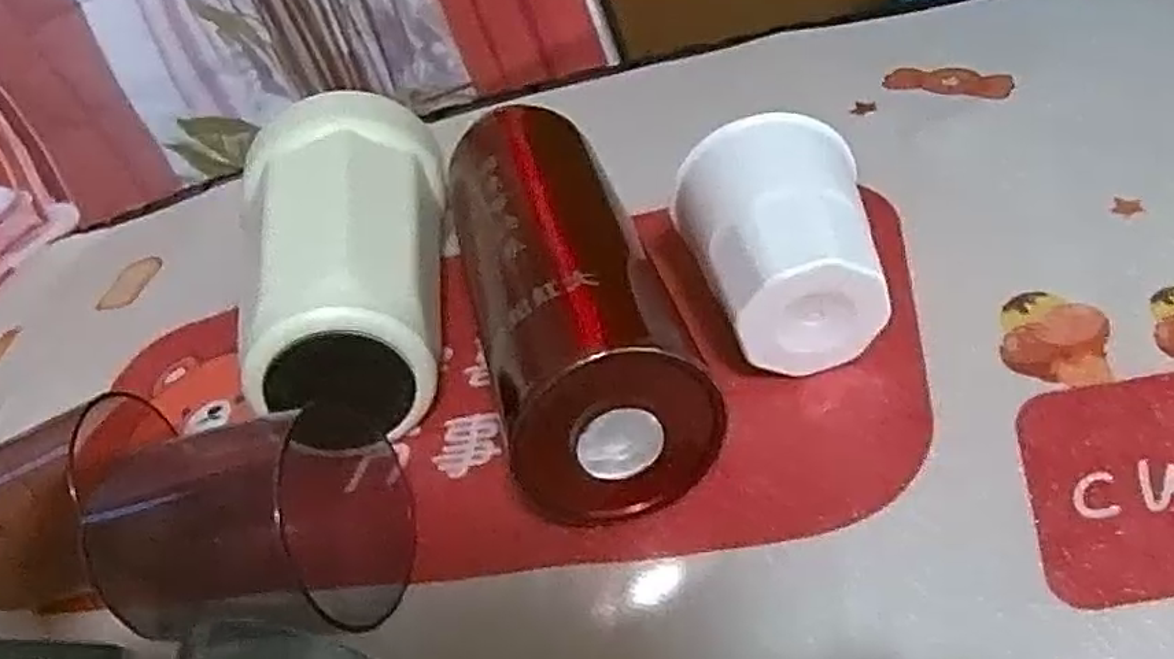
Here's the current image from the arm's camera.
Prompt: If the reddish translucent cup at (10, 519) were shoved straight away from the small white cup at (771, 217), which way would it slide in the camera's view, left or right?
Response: Left.

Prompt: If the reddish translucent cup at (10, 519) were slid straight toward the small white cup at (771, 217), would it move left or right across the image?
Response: Right.

